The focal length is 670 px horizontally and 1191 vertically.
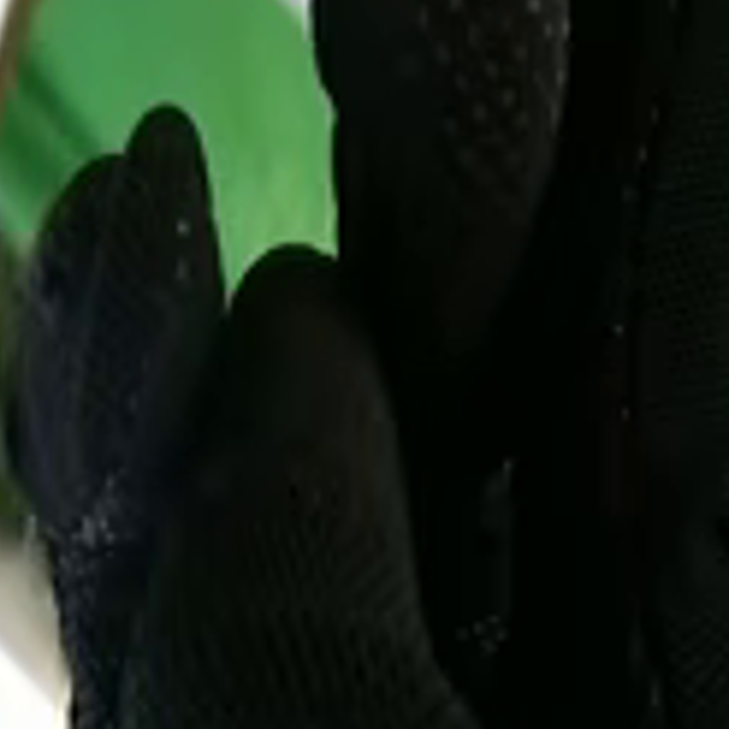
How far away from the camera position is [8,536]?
1.91 metres

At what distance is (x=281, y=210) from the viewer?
1.30m

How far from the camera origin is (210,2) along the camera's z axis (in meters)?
1.18

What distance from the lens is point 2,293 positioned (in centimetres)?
198.9
